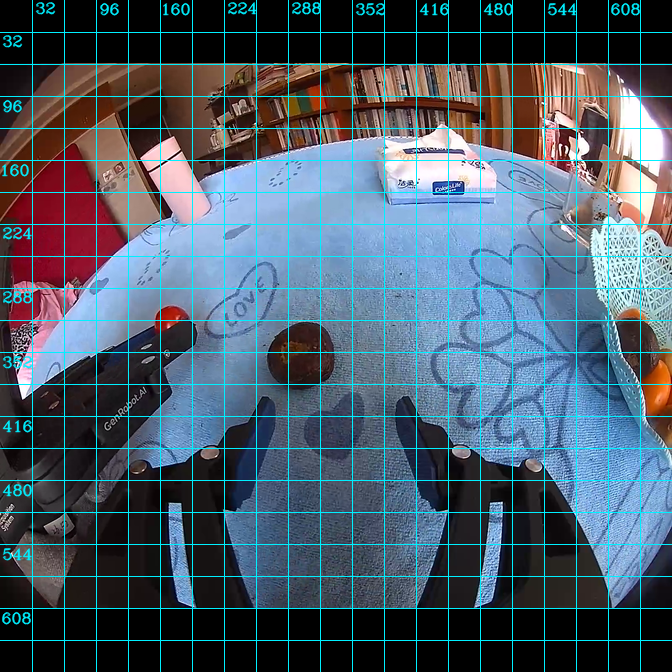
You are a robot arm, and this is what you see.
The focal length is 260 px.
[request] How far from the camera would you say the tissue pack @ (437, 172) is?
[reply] 8.1in
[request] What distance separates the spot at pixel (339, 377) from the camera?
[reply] 5.7in
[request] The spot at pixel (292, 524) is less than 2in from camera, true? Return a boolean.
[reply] False
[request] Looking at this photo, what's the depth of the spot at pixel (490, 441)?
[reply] 4.1in
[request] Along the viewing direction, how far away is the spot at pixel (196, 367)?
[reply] 6.7in
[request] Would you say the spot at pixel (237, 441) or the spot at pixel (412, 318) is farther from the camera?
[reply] The spot at pixel (412, 318)
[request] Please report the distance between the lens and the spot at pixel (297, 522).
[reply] 4.0in
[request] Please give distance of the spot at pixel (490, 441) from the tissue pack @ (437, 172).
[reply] 9.5in
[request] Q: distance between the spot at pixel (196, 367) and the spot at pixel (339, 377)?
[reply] 4.2in
